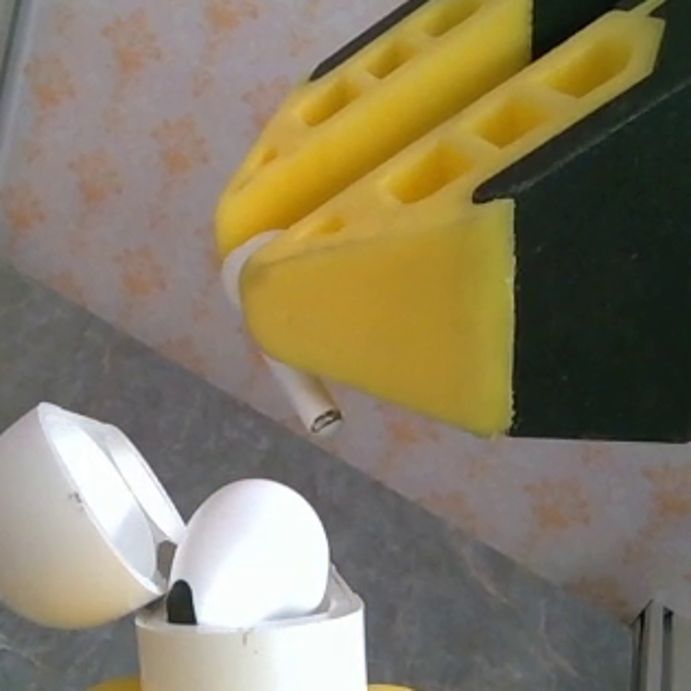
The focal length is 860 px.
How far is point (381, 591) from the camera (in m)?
0.592
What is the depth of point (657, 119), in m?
0.096
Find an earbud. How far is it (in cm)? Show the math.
Location: (250, 567)
Endpoints: (176, 553), (326, 553)
Span in the image = 326 - 176 = 150 px
Physical span ≈ 1.4 cm
Distance from the camera = focal length × physical span / span in the image = 860 × 1.4 / 150 = 8.0 cm
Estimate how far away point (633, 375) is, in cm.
11.7
